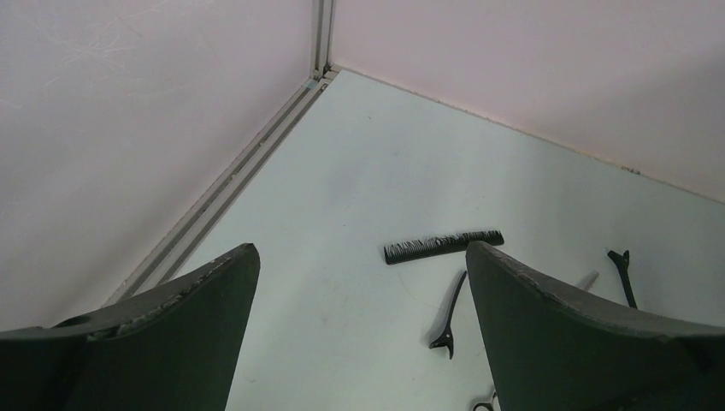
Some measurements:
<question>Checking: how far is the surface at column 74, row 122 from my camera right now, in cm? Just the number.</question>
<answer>30.7</answer>
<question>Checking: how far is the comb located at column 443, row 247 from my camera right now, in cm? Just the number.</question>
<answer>48.0</answer>
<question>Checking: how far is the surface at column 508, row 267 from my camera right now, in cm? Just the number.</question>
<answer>11.3</answer>
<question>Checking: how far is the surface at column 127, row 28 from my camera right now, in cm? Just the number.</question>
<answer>32.2</answer>
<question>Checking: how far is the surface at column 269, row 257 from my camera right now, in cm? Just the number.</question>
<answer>43.6</answer>
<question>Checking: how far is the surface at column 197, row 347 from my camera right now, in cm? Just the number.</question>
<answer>9.7</answer>
